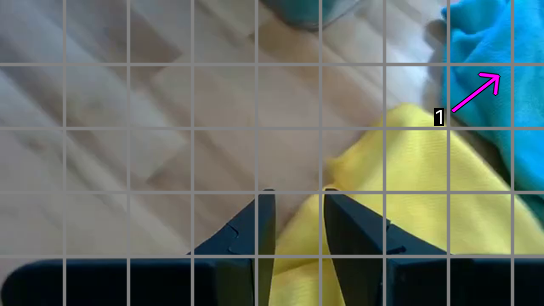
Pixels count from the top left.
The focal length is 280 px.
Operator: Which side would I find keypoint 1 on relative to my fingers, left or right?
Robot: right
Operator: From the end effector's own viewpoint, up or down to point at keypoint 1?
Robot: up
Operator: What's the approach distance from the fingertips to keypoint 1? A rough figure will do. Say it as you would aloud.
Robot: eleven centimetres
